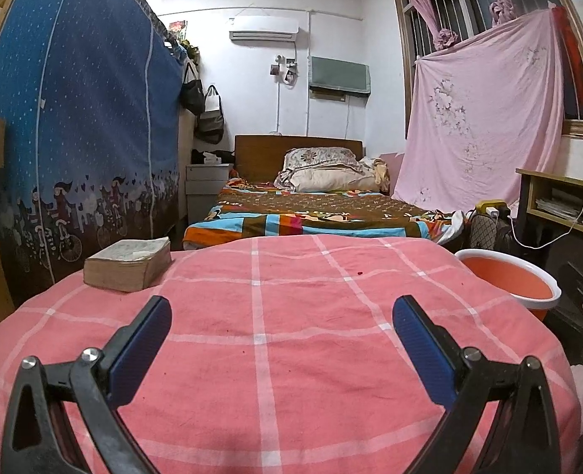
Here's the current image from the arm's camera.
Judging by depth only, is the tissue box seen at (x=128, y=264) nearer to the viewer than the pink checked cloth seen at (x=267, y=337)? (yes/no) no
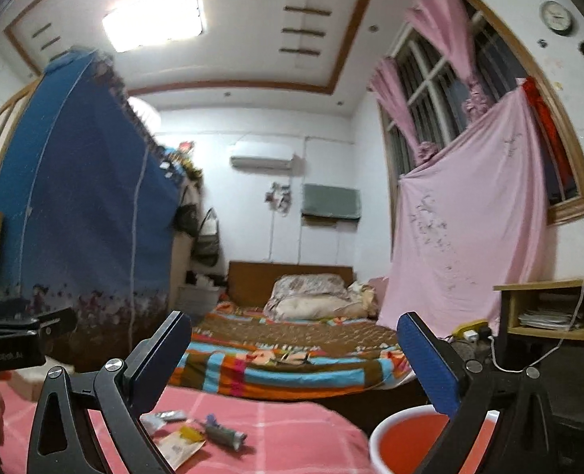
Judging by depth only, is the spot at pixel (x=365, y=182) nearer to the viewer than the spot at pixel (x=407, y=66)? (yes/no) no
